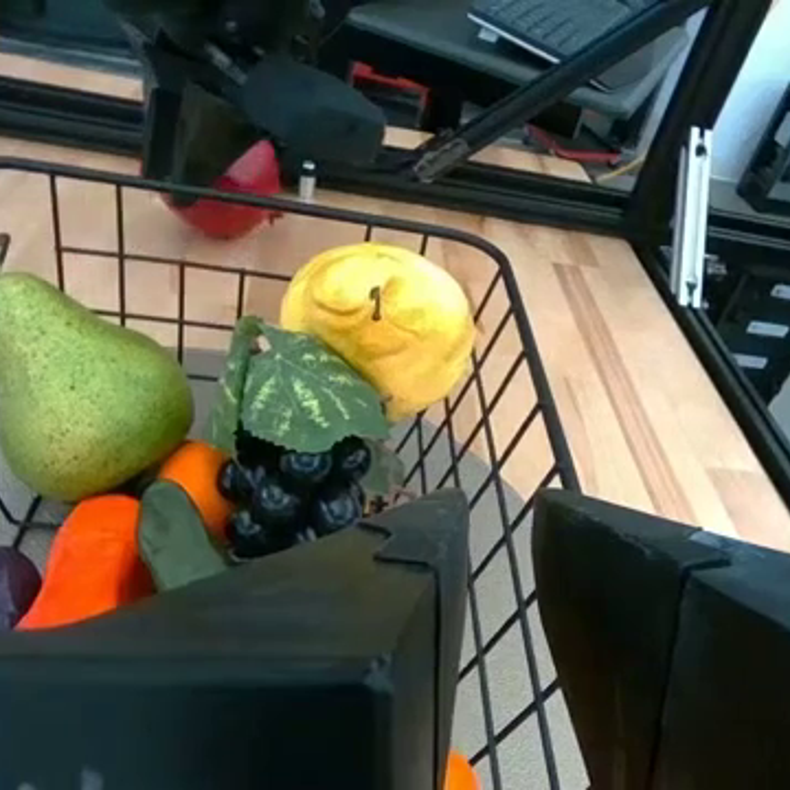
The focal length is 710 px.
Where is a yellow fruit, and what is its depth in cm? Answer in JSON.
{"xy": [376, 299], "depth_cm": 25.9}
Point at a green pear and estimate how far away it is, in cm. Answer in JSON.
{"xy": [93, 402], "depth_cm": 24.9}
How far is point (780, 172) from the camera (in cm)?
333.7
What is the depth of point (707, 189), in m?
0.612
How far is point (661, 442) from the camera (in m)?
0.448
